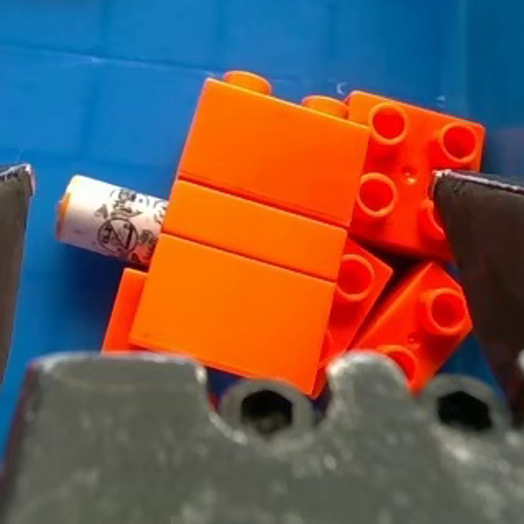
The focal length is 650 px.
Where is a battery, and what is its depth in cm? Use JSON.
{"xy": [107, 219], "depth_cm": 13.3}
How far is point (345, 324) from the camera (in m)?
0.132
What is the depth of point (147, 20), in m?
0.161
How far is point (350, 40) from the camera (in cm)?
16.7
